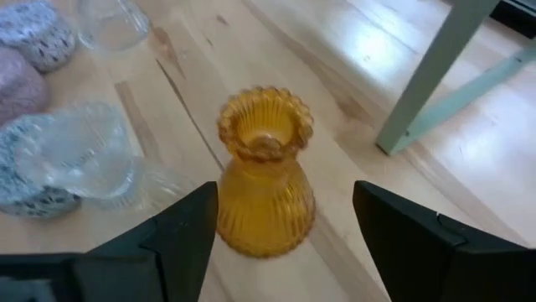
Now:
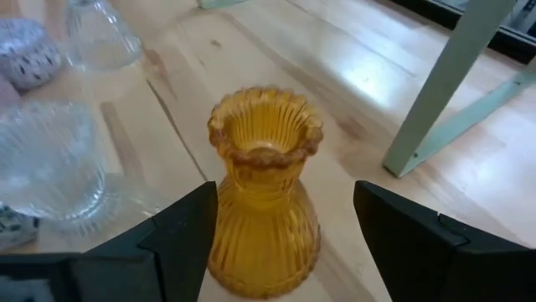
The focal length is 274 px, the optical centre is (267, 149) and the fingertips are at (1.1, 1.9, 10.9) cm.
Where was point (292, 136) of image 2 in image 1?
[288, 130]
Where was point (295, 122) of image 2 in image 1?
[290, 119]
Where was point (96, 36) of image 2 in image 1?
[105, 13]
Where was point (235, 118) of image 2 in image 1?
[240, 115]
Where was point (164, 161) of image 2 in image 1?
[177, 141]
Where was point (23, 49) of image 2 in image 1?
[41, 33]
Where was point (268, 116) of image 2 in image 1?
[267, 112]
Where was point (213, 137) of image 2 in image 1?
[222, 134]
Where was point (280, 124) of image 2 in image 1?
[277, 120]
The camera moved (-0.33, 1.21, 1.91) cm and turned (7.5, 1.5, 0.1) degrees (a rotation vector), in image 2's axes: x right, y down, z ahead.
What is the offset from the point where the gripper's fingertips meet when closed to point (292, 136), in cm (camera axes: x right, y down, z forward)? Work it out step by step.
In image 1: (288, 130)
Lens distortion: small
Corrected for the turn = (288, 130) rotated by (-7.5, -1.5, -0.1) degrees = (281, 166)
Shift in y = 166 - 136 = 30 px
Pixels from centre = 166 - 149 = 17 px
Depth = (focal length · move down - pixels from centre · move ahead) / shift = (274 · 1.21 - 17 · 1.91) / 30 = (331.54 - 32.47) / 30 = 299.07 / 30 = 10.0 cm
Right of the camera = (x - centre x) · depth / focal length = (292 - 267) · 10.0 / 274 = 0.9 cm
Down from the camera = (y - centre y) · depth / focal length = (136 - 149) · 10.0 / 274 = -0.5 cm
From the fingertips = (right, down, depth) - fingertips = (0.9, -0.5, 10.0) - (1.1, 1.9, 10.9) = (-0.2, -2.4, -0.9) cm
Between the fingers? no
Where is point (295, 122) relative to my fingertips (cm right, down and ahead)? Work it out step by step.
In image 1: (290, 119)
Lens distortion: small
Corrected for the turn = (290, 119) rotated by (-7.5, -1.5, -0.1) degrees = (283, 155)
Shift in y = 155 - 122 = 33 px
Pixels from centre = 155 - 149 = 6 px
Depth = (focal length · move down - pixels from centre · move ahead) / shift = (274 · 1.21 - 6 · 1.91) / 33 = (331.54 - 11.46) / 33 = 320.08 / 33 = 9.7 cm
Right of the camera = (x - centre x) · depth / focal length = (295 - 267) · 9.7 / 274 = 1.0 cm
Down from the camera = (y - centre y) · depth / focal length = (122 - 149) · 9.7 / 274 = -1.0 cm
From the fingertips = (right, down, depth) - fingertips = (1.0, -1.0, 9.7) - (1.1, 1.9, 10.9) = (-0.1, -2.9, -1.2) cm
Between the fingers? no
